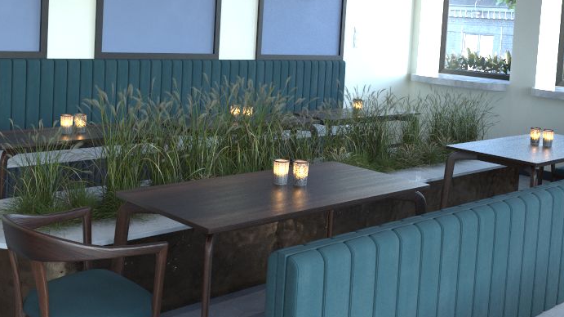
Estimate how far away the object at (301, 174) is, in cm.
361.4
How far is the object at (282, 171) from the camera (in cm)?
360.9
